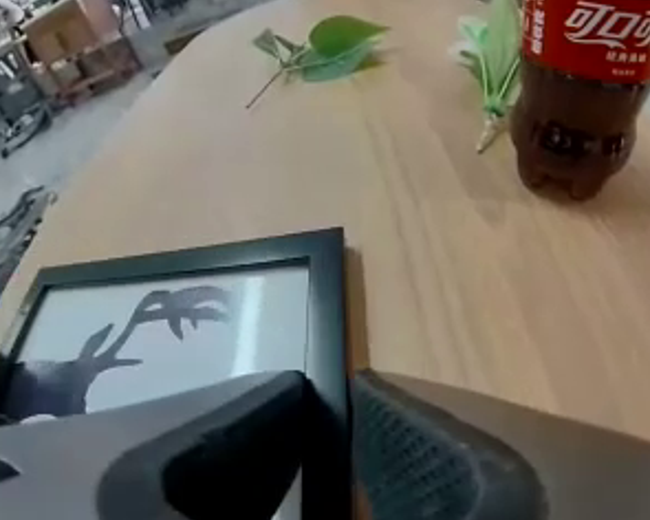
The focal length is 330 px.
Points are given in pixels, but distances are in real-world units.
point [258, 230] → point [113, 98] length	105.4 in.
direct distance point [512, 38]–point [320, 371]	9.0 in.
depth at point [512, 38]	6.8 in.
point [170, 29] depth beyond point [172, 388]	76.0 in.
point [258, 230] range from camera	7.2 in.
farther from viewpoint point [113, 98] vs point [320, 181]	Point [113, 98].
distance camera to point [320, 371]	4.9 in.
